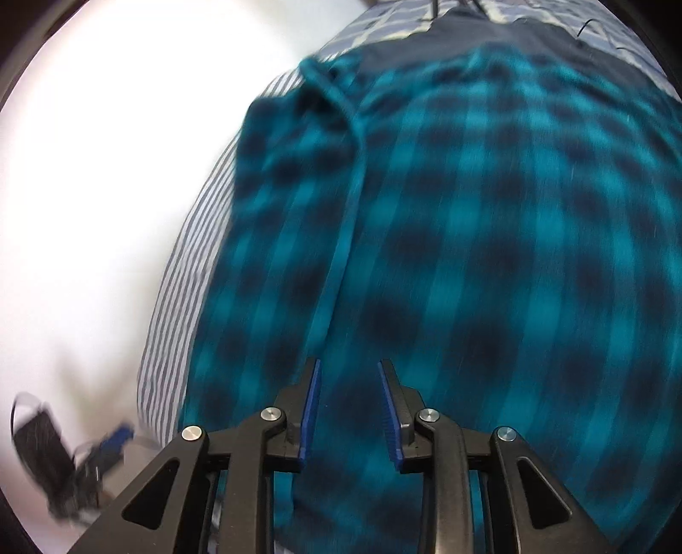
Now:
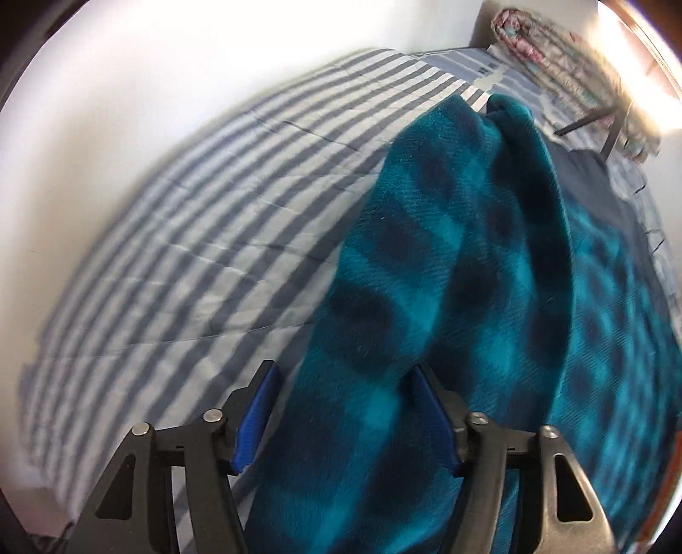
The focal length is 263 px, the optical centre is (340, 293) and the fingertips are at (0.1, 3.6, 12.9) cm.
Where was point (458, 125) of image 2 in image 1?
[265, 119]
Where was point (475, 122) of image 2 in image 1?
[277, 106]
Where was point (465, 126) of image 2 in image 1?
[271, 116]
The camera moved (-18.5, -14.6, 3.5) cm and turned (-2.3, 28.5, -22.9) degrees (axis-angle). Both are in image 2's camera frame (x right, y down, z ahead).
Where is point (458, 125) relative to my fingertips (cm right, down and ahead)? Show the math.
In image 1: (265, 119)
Lens distortion: too large to triangulate
Depth by eye ~ 14.1 cm
Right of the camera ~ 8.1 cm
Down from the camera ~ -11.6 cm
From the fingertips = (right, down, depth) - fingertips = (8.1, -11.6, 14.1) - (0.1, 3.6, 12.9) = (8.0, -15.2, 1.2) cm
Between the fingers? no
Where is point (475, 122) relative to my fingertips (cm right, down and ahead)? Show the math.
In image 1: (277, 106)
Lens distortion: too large to triangulate
Depth by eye ~ 14.9 cm
Right of the camera ~ 10.2 cm
Down from the camera ~ -13.0 cm
From the fingertips = (right, down, depth) - fingertips = (10.2, -13.0, 14.9) - (0.1, 3.6, 12.9) = (10.1, -16.6, 2.0) cm
Between the fingers? no
